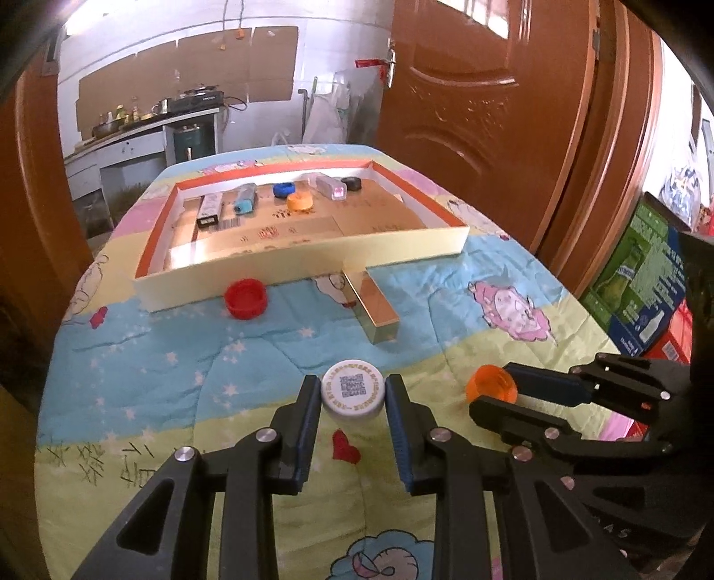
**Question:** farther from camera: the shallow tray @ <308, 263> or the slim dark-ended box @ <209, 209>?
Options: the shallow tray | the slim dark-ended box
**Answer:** the slim dark-ended box

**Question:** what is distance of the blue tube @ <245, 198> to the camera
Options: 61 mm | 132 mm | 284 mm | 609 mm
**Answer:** 284 mm

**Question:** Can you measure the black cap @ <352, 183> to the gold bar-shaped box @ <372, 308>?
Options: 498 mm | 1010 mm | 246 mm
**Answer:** 246 mm

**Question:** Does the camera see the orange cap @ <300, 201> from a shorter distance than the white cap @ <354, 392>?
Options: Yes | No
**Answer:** No

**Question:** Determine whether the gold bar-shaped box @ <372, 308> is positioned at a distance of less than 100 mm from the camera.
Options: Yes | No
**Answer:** No

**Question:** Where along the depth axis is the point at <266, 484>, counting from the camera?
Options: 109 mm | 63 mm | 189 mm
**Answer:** 63 mm

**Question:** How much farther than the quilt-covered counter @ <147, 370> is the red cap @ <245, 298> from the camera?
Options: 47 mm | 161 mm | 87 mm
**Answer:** 47 mm

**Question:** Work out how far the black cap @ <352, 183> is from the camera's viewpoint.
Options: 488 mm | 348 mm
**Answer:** 348 mm

